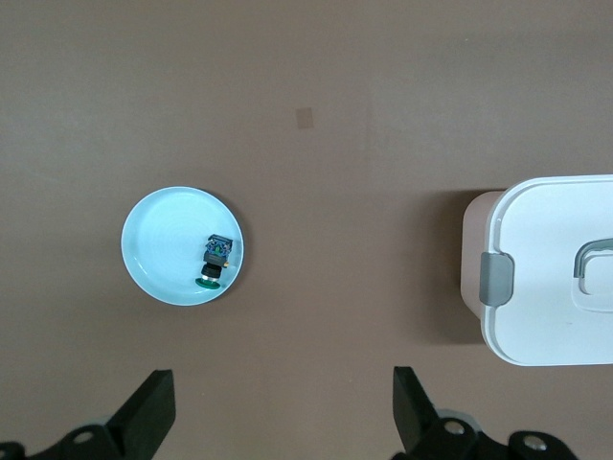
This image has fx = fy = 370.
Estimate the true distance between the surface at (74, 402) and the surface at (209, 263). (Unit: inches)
The estimated distance from the surface at (209, 263) to the surface at (74, 402) is 13.6 inches.

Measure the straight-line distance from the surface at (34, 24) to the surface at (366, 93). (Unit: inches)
The distance from the surface at (34, 24) to the surface at (366, 93) is 19.2 inches.

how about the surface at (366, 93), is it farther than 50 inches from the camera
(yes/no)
no

